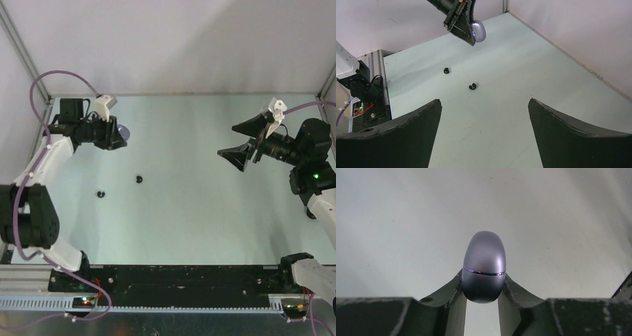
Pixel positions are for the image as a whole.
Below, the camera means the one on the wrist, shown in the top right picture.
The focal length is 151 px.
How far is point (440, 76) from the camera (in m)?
0.605
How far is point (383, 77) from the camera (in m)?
0.609
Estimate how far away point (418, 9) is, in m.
0.704
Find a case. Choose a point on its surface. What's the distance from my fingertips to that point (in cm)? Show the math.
Where the fingertips would meet: pixel (484, 101), depth ≈ 14.9 cm
Case: pixel (478, 30), depth ≈ 42.9 cm
Forward = object depth - fingertip depth = 42.9 - 14.9 = 28.0 cm
Right of the fingertips ≈ -2.0 cm
Down from the fingertips ≈ -17.1 cm
Total distance = √(forward² + right² + down²) = √(28.0² + (-2.0)² + (-17.1)²) = 32.9 cm
